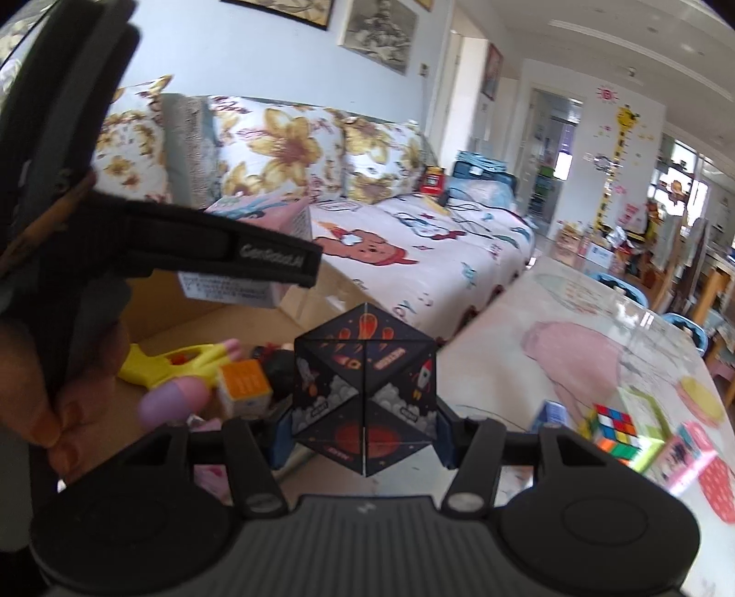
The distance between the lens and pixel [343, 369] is 0.11 m.
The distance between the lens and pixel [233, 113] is 0.76 m.
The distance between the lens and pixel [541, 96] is 3.30 m.
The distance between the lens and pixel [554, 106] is 3.48 m.
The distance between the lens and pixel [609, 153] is 2.91 m.
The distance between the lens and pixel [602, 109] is 2.74 m.
